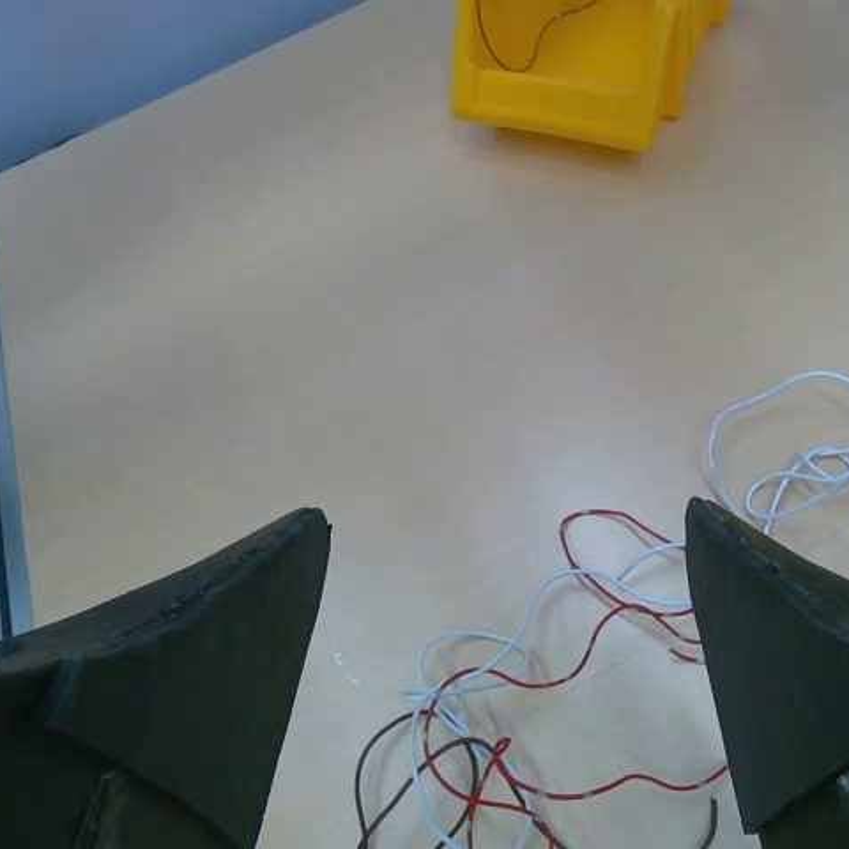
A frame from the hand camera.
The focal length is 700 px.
camera to the yellow bin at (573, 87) distance pls
363mm

What direction, left or right, puts the gripper in line with the yellow bin?
right

